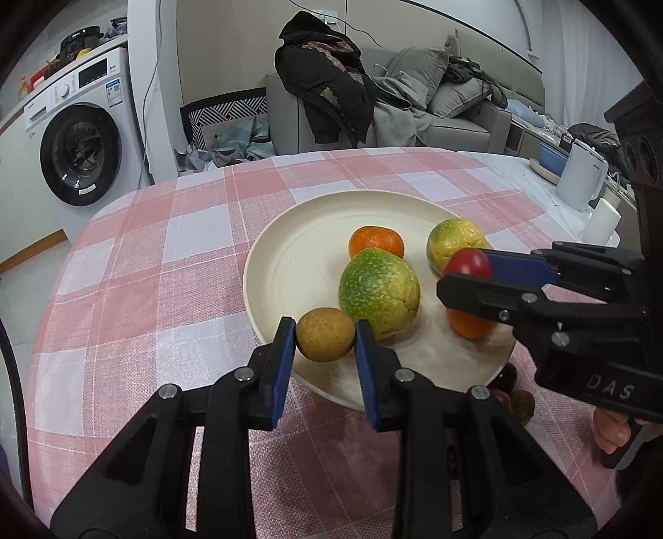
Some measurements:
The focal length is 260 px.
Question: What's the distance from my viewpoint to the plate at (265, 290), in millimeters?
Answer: ~164 millimeters

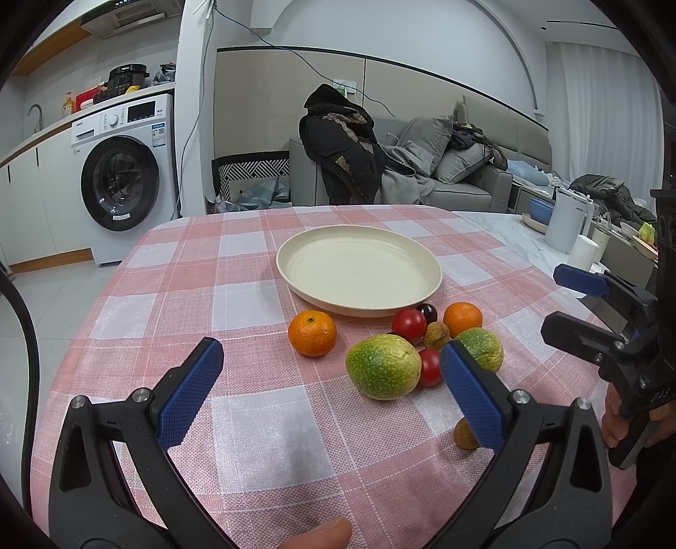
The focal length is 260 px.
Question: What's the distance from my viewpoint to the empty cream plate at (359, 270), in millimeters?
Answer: ~320 millimeters

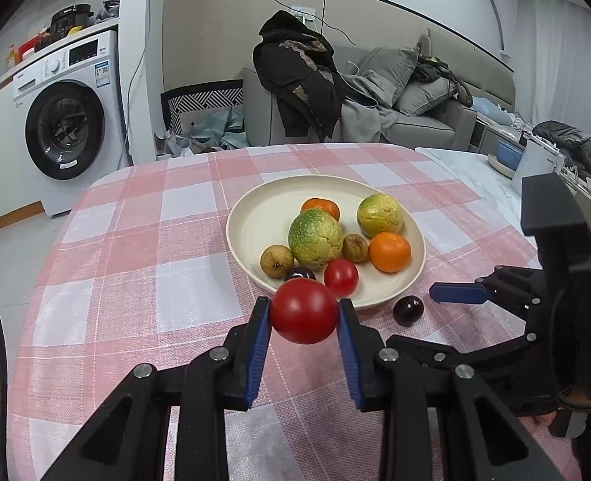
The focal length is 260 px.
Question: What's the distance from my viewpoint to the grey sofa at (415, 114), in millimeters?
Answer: ~1273 millimeters

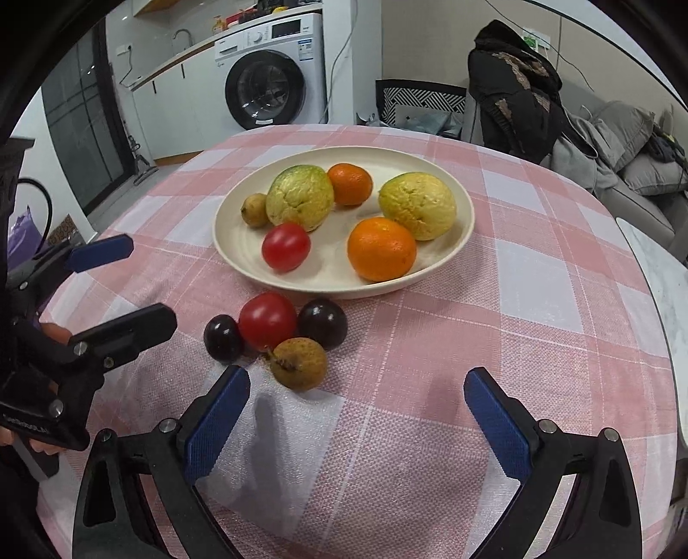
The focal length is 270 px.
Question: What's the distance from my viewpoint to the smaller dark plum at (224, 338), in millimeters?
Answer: ~119 millimeters

